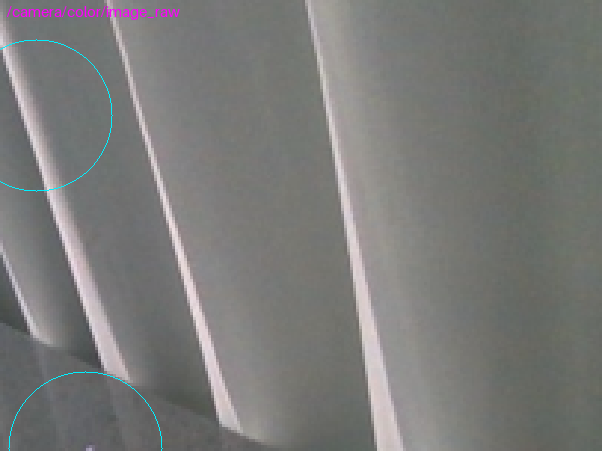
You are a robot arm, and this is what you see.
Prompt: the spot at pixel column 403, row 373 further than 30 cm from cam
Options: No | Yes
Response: Yes

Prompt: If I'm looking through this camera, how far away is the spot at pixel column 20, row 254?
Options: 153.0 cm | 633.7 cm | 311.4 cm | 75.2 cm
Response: 75.2 cm

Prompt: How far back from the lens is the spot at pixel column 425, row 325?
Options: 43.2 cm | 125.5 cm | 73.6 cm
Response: 43.2 cm

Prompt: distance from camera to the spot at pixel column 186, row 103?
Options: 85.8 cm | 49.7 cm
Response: 49.7 cm

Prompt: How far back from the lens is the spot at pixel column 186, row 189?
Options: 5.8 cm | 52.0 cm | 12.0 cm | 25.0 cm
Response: 52.0 cm

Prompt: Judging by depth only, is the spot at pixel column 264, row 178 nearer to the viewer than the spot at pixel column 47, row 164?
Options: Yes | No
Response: Yes

